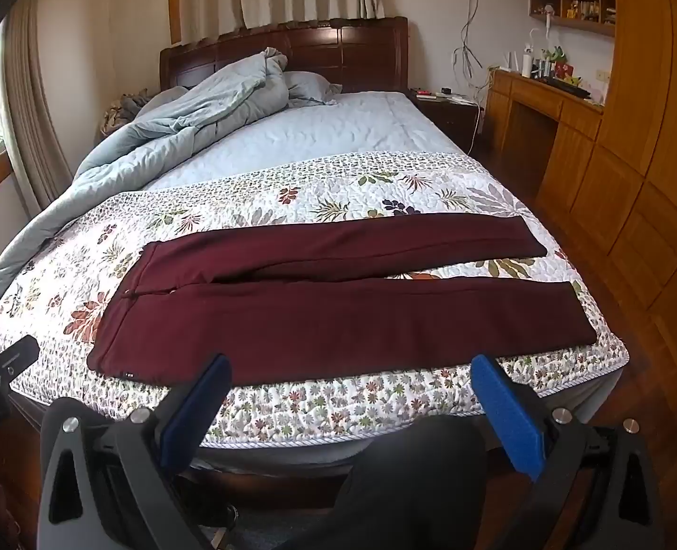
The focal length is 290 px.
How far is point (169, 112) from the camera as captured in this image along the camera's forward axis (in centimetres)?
101.9

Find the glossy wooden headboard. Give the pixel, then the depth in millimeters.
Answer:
(346, 50), 1465 millimeters

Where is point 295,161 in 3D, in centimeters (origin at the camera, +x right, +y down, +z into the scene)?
(-13.7, -35.0, 85.0)

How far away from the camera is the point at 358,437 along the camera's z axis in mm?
298

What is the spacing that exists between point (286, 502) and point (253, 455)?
0.451 meters

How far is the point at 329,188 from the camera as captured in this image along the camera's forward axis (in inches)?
26.44

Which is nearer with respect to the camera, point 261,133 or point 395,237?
point 395,237

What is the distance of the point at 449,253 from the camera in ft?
1.493

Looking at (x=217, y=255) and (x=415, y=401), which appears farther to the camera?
(x=217, y=255)

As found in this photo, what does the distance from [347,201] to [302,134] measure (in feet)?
1.860

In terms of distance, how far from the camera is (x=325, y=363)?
0.343m

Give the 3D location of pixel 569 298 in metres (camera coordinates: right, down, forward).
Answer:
(0.380, 0.039, 0.369)

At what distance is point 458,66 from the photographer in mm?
1597

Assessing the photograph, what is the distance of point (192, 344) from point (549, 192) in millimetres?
1814

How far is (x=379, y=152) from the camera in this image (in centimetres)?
81.2

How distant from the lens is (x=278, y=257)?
452 mm

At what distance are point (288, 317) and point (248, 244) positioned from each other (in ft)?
0.574

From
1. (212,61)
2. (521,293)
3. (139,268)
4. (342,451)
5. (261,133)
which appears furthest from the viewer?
(212,61)
